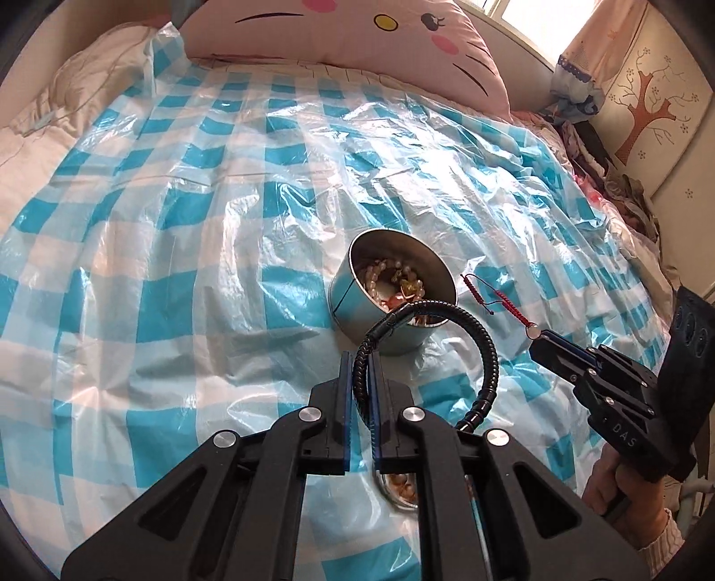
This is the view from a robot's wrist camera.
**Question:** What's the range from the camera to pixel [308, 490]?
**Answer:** roughly 12.6 centimetres

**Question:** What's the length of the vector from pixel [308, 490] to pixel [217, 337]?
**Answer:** roughly 11.8 centimetres

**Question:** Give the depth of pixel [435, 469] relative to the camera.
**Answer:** roughly 5.6 centimetres

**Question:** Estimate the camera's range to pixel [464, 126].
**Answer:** roughly 60.4 centimetres

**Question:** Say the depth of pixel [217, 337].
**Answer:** roughly 17.4 centimetres

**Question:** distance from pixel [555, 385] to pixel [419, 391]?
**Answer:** roughly 17.5 centimetres

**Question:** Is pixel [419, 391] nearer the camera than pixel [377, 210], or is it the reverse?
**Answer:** pixel [419, 391]

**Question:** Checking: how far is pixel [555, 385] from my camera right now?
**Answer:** roughly 23.3 centimetres

